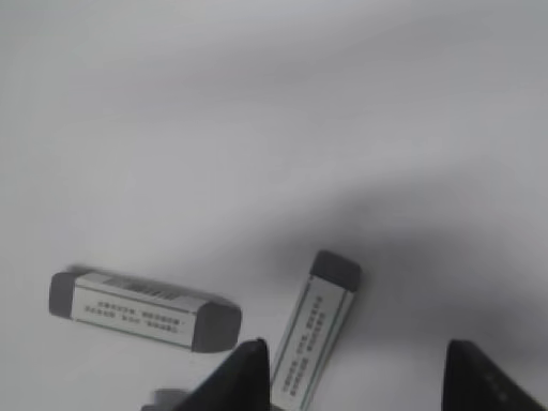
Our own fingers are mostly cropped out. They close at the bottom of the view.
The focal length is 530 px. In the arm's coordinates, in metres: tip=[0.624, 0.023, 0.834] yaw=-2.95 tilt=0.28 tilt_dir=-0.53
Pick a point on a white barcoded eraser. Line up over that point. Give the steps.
White barcoded eraser: pixel (324, 302)
Spot straight below the gripper: (387, 315)
Offset right in the picture ≈ -0.019 m
Offset up in the picture ≈ 0.007 m
Picture right, in the arm's axes = (cos(yaw), sin(yaw)) = (cos(-2.95), sin(-2.95)) = (-0.982, -0.190)
Picture up, in the arm's axes = (-sin(yaw), cos(yaw)) = (0.190, -0.982)
Move = offset right × picture right + offset up × picture up = -0.019 × (-0.982, -0.190) + 0.007 × (0.190, -0.982) = (0.020, -0.003) m
Target = tip + move = (0.624, 0.023) + (0.020, -0.003) = (0.644, 0.020) m
Distance to move = √(0.020² + (-0.003)²) = 0.02022 m
Already lined up (within 0.02 m)? 0.02022 ≥ 0.02, so no
